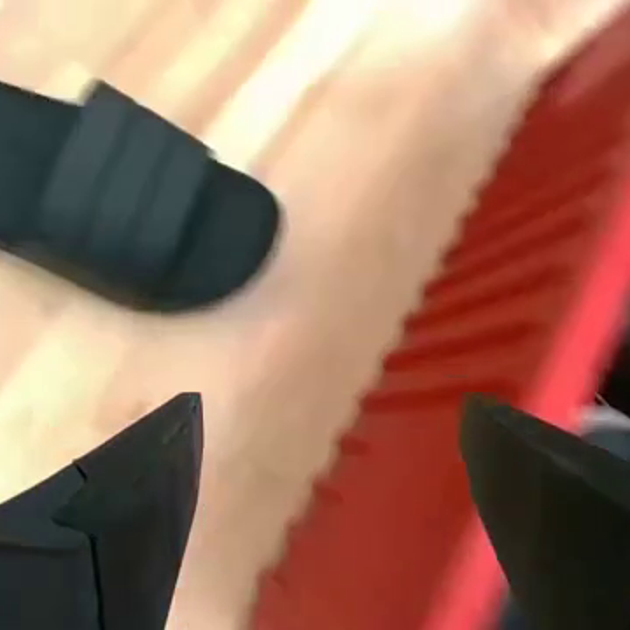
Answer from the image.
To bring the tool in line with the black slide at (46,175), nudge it left.
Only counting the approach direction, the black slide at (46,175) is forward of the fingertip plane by 22 cm.
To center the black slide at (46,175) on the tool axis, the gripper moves 14 cm to the left and 2 cm up.
